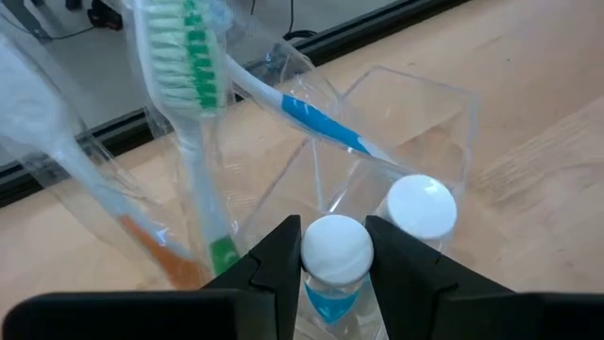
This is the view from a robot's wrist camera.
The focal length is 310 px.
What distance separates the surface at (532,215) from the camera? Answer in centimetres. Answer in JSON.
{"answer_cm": 18.8}
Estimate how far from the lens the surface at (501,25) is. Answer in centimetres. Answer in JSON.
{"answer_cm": 29.2}
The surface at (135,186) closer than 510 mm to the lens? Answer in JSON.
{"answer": true}
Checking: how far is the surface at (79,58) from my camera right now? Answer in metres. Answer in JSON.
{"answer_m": 1.814}
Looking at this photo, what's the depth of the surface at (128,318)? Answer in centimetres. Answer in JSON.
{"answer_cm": 3.6}
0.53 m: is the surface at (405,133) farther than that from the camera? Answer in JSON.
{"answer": false}
